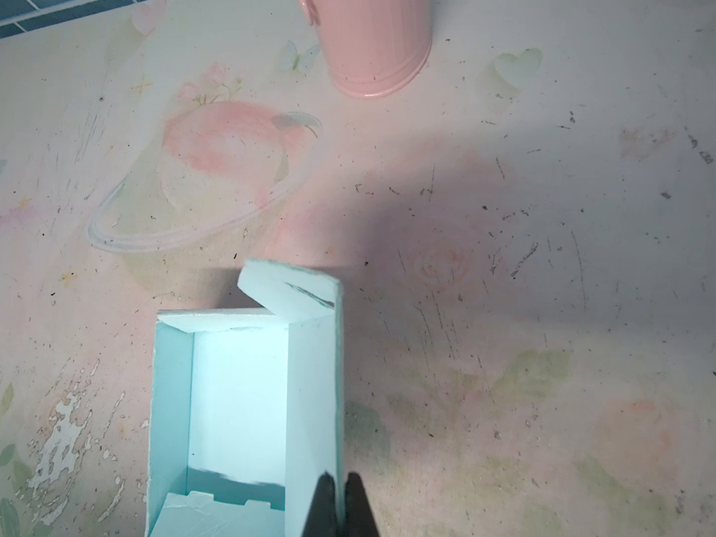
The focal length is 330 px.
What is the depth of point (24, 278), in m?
0.385
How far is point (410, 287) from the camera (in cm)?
25.4
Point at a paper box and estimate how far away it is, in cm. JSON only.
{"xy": [247, 403], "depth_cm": 26.0}
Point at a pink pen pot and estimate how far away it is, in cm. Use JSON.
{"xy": [375, 36], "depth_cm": 24.2}
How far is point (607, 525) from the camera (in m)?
0.195
